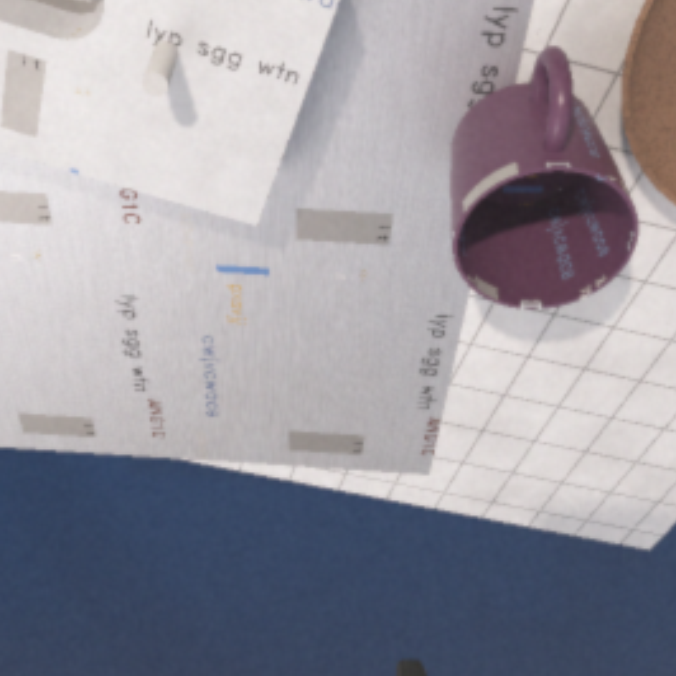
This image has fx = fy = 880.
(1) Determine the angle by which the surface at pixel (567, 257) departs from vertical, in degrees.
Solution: Approx. 3 degrees.
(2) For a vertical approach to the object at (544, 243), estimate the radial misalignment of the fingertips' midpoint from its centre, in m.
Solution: Approx. 0.171 m.
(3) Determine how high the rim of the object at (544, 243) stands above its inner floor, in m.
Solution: Approx. 0.080 m.
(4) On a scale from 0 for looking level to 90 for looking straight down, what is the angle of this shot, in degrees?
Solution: Approx. 45 degrees.
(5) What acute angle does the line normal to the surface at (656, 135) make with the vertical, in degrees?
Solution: Approx. 35 degrees.
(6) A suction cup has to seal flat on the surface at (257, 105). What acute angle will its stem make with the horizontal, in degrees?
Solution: Approx. 90 degrees.
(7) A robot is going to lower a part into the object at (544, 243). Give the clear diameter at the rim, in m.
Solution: Approx. 0.081 m.
